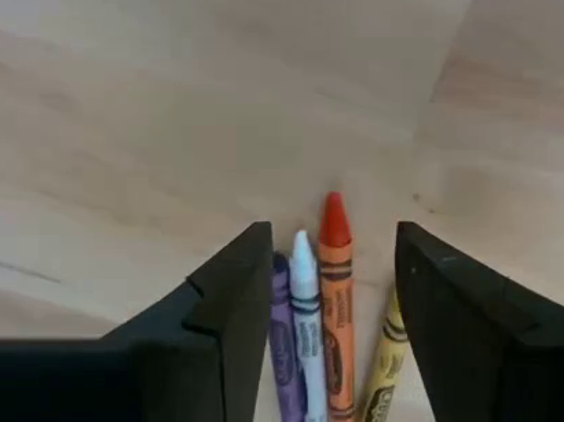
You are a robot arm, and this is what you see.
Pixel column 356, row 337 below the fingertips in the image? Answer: yes
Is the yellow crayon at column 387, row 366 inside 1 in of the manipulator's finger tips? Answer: no
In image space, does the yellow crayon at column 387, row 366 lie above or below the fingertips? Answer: below
